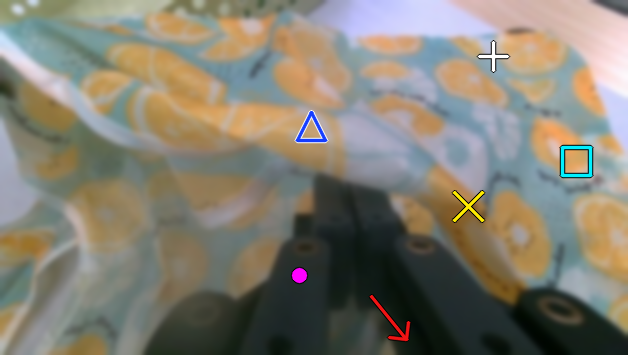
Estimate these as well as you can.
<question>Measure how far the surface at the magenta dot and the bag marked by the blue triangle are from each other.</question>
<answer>4.1 cm.</answer>
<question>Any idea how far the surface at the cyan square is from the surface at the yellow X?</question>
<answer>16.3 cm.</answer>
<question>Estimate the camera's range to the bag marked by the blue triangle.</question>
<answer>8.8 cm.</answer>
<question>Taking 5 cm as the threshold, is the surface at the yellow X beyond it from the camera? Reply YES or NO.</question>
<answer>YES.</answer>
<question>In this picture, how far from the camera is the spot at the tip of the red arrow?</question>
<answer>6.8 cm.</answer>
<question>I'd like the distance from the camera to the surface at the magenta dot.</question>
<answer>6.3 cm.</answer>
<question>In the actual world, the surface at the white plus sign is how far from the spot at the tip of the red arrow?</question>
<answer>25.1 cm.</answer>
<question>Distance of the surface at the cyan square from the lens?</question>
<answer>20.4 cm.</answer>
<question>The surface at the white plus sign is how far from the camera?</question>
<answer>24.7 cm.</answer>
